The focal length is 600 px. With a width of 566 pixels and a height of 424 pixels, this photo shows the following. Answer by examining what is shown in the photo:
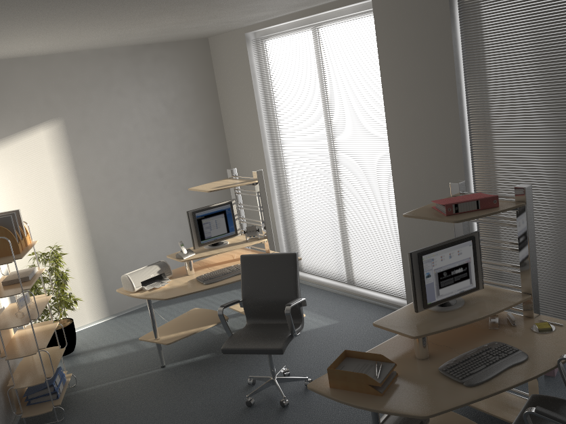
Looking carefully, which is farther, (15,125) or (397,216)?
(15,125)

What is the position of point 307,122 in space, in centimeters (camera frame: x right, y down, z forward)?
(26, -96, 640)

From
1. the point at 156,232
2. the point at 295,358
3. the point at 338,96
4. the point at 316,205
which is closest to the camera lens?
the point at 295,358

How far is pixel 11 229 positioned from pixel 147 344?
196cm

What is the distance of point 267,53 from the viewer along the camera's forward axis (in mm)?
6828

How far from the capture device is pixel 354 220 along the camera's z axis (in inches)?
245

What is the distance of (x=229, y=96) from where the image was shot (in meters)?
7.36

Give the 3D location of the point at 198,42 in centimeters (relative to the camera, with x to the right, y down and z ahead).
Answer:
(-103, -207, 732)

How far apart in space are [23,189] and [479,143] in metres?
4.53

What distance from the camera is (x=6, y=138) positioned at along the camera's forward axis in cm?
612

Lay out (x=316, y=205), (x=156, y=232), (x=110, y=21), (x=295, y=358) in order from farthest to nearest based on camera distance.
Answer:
(x=156, y=232) → (x=316, y=205) → (x=295, y=358) → (x=110, y=21)

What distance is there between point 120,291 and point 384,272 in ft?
8.45

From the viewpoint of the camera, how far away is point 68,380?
5.24 meters

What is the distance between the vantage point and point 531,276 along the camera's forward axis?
363 cm

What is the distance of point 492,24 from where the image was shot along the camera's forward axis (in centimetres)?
441

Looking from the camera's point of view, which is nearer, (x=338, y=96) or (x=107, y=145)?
(x=338, y=96)

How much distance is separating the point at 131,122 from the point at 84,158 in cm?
69

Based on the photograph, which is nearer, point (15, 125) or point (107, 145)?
point (15, 125)

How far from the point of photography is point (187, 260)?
18.3 feet

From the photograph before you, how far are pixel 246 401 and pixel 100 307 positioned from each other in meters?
2.93

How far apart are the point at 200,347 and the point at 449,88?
3.29m

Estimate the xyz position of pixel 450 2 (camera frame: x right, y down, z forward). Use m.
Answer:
(1.28, -1.61, 4.59)

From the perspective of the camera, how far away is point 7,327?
4.57 meters
